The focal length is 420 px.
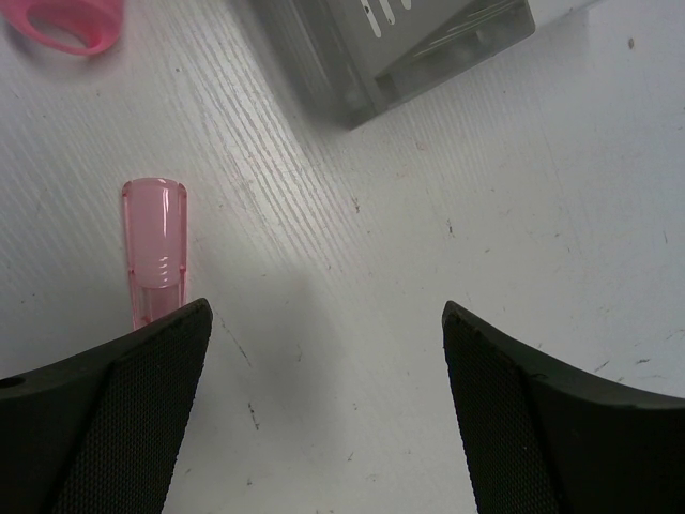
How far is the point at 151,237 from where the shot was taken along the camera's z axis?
0.191 metres

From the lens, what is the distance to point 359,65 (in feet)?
0.681

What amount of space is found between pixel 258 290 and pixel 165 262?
47 millimetres

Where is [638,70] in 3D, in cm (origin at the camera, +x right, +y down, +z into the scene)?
(20.6, -13.5, 28.9)

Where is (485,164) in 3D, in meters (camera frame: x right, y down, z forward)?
(0.087, -0.060, 0.255)

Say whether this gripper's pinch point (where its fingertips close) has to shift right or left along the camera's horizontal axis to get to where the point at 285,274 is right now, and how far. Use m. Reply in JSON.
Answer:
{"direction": "left", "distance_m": 0.024}

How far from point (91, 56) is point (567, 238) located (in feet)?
0.957

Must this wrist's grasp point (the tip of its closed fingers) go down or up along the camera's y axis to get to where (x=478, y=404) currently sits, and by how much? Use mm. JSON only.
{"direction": "down", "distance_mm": 20}

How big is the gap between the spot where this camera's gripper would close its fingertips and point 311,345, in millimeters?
86

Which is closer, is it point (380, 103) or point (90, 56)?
point (90, 56)

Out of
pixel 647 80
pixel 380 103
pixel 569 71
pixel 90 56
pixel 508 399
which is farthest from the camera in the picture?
pixel 647 80

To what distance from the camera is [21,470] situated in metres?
0.063

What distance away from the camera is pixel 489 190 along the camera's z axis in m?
0.258

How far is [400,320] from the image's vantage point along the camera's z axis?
246 millimetres

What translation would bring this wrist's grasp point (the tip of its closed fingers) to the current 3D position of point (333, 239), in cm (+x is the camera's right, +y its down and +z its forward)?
(0.1, -3.0, 7.8)

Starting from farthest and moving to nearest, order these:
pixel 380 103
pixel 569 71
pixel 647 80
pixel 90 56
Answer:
pixel 647 80, pixel 569 71, pixel 380 103, pixel 90 56

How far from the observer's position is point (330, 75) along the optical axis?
0.216 metres

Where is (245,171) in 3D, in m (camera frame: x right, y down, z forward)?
(-0.048, -0.045, 0.208)

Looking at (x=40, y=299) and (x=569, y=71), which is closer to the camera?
(x=40, y=299)

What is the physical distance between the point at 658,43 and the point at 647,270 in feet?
0.531

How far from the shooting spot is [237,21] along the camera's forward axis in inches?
7.81

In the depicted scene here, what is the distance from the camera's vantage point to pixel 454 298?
10.14 inches

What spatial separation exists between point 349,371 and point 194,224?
0.381 feet

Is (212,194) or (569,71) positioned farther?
(569,71)

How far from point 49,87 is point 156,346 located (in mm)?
142

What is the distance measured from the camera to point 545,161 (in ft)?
0.886
